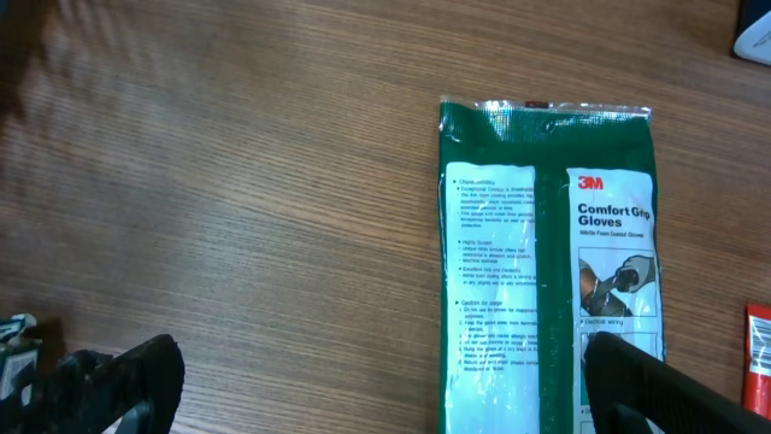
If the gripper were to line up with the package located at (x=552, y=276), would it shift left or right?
Right, that's it.
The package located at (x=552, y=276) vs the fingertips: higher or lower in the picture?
The package located at (x=552, y=276) is higher in the picture.
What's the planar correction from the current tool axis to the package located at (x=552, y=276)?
It's 0.094 meters to the right and 0.054 meters down in the gripper's frame.
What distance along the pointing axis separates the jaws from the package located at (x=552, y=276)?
Roughly 0.113 meters ahead of the tips.
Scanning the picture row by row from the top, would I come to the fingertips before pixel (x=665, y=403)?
Yes.
